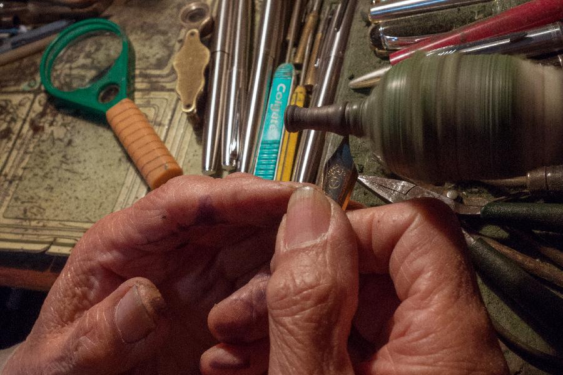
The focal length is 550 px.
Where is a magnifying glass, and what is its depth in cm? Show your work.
Location: (106, 90)
Edges: (64, 29), (167, 179)
Apparent size = sqrt((167 - 64)^2 + (179 - 29)^2) = 182 px
Real size ≈ 5.4 cm
Depth = focal length * real size / apparent size = 550 * 5.4 / 182 = 16.3 cm
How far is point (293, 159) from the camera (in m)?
0.137
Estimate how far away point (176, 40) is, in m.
0.173
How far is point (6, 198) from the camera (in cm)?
15.8
